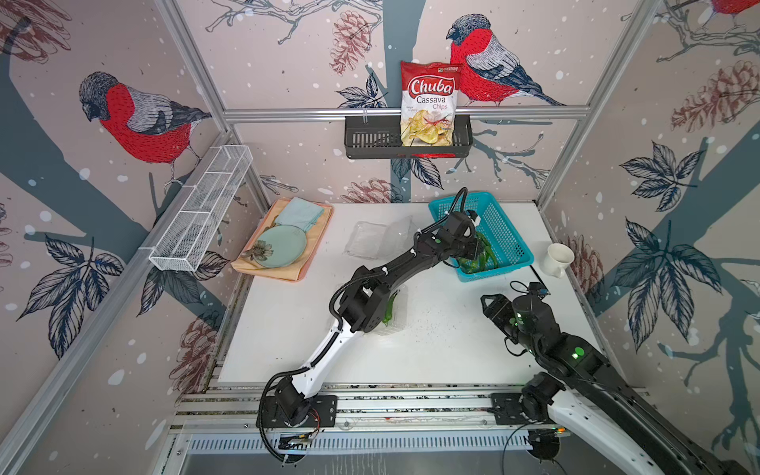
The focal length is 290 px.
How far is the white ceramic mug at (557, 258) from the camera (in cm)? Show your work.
Actual span: about 11.1 cm
Opposite edges: (550, 273), (564, 244)
Span in pixels = sqrt((564 - 550)^2 + (273 - 244)^2) = 32 px
Distance = focal length * actual span / span in pixels = 290 * 11.1 / 32 = 100.6 cm
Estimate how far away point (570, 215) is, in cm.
110.3
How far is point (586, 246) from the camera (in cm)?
100.0
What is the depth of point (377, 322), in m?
0.65
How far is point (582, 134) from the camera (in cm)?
98.3
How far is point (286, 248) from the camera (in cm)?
107.0
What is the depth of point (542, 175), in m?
1.17
